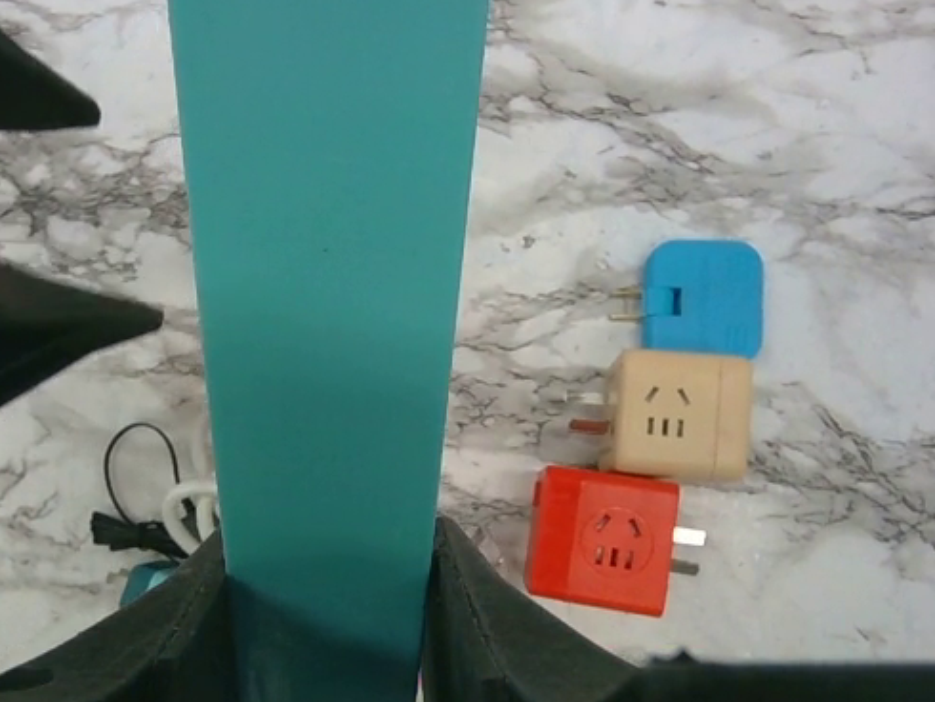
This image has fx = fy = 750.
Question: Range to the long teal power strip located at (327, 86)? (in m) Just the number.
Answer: 0.075

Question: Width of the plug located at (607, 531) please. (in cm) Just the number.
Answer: 6.0

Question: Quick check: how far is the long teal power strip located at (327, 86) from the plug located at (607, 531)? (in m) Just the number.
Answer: 0.285

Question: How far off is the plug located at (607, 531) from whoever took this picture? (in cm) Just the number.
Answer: 32.8

